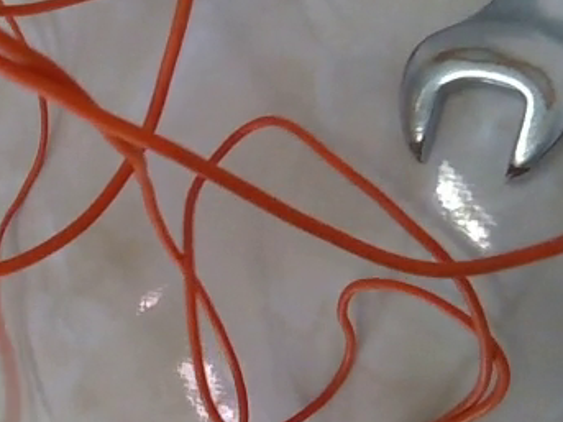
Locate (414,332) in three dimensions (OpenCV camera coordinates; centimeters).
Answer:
(2.5, 2.3, 12.6)

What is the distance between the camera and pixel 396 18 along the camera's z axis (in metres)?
0.13

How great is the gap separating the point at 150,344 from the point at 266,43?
2.84 inches

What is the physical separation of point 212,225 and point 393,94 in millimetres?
47

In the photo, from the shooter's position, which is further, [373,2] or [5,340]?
[5,340]

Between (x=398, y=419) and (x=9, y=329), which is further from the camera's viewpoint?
(x=9, y=329)

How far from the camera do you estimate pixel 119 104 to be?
154 millimetres

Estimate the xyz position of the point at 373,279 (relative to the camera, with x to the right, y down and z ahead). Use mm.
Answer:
(17, 13, 129)

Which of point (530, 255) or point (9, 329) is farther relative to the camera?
point (9, 329)

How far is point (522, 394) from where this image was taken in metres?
0.12

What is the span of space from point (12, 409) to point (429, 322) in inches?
4.24

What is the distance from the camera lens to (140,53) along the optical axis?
0.15 metres

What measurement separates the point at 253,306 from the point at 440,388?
0.131ft

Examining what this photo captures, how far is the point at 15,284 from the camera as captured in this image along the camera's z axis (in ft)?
0.53

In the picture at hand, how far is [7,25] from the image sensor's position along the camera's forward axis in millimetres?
169

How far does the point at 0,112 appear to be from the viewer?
0.17 metres

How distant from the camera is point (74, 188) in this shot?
157mm

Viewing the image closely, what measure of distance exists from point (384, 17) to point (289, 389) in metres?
0.08

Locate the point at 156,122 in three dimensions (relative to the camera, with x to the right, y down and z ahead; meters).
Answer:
(-0.029, -0.021, 0.148)

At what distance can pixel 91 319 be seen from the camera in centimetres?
15.3

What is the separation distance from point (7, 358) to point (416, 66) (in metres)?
0.12
